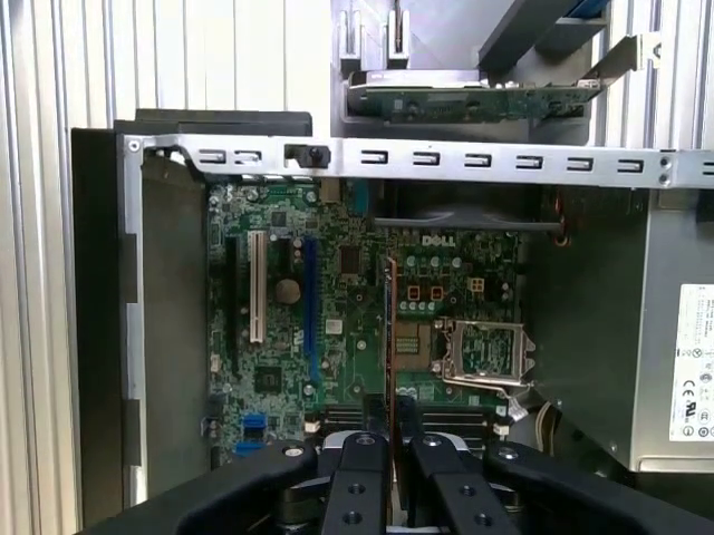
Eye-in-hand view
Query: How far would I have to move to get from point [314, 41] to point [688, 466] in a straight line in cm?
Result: around 36.5 cm
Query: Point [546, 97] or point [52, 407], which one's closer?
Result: point [546, 97]
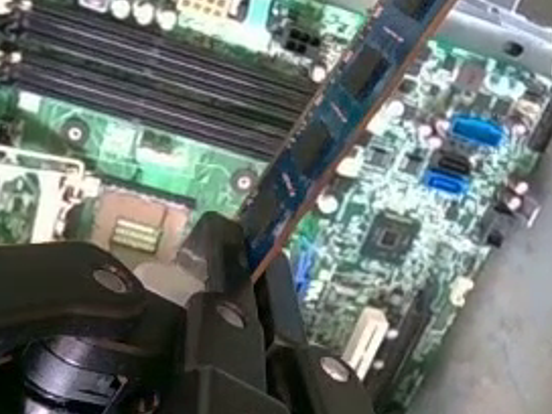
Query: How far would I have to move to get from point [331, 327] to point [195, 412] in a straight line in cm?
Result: around 29.6 cm
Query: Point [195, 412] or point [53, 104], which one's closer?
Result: point [195, 412]
